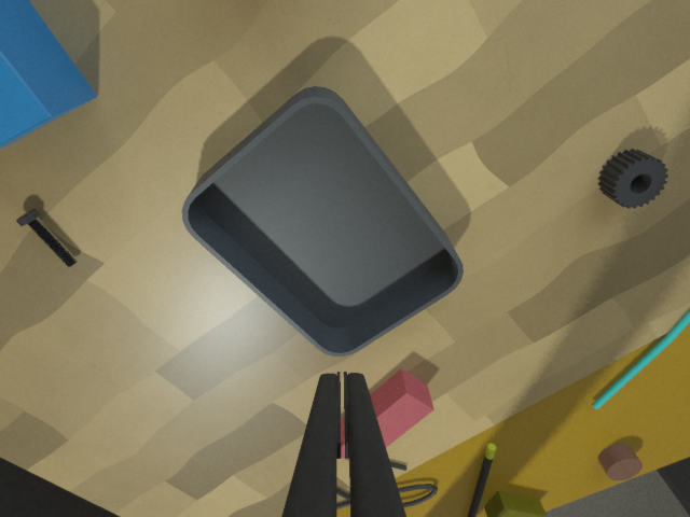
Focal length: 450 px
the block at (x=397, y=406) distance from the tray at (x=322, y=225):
138 millimetres
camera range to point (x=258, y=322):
294 millimetres
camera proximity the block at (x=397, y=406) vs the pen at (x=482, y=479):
The block
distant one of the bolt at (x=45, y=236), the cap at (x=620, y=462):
The cap
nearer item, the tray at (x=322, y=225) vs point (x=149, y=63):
Point (x=149, y=63)
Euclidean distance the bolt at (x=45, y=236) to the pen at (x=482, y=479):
372 millimetres
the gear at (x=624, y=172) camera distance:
238 millimetres
